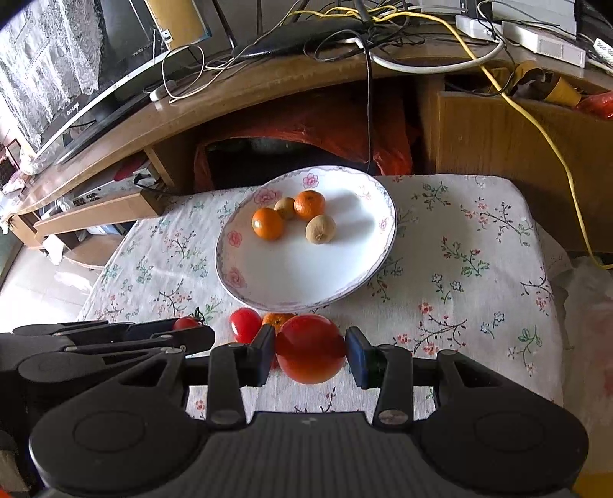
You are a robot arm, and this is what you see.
Set the gripper width for the small tan fruit at x=322, y=227: how wide is it? Answer in inches. Format: JSON
Answer:
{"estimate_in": 1.2}
Based on this photo, what's the distance between the large tomato at x=309, y=343 and the red cloth at x=326, y=118? Answer in inches. Format: JSON
Answer:
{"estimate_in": 14.1}
Who's farther from the camera here, the red cloth at x=326, y=118 or the white floral bowl at x=290, y=274? Format: JSON
Answer:
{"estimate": "red cloth"}
